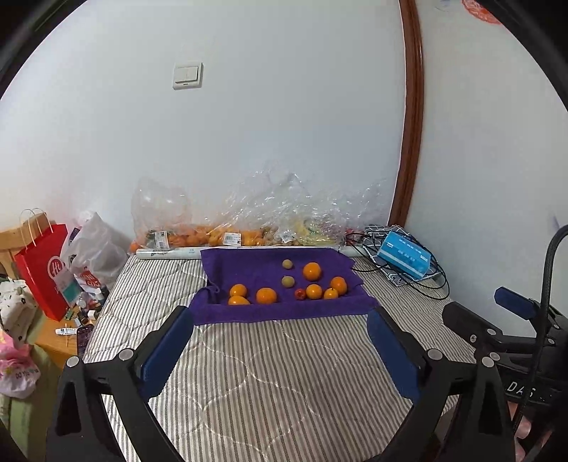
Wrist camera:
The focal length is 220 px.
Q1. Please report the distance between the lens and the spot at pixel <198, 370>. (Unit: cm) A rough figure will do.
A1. 29 cm

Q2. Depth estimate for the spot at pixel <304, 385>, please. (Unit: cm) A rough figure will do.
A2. 29 cm

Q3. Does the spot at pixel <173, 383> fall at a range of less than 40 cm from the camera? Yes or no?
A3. yes

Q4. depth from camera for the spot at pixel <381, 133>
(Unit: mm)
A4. 663 mm

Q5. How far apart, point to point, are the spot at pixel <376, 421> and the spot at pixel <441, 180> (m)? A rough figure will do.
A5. 0.73 m

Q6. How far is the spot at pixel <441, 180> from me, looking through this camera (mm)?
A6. 578 mm

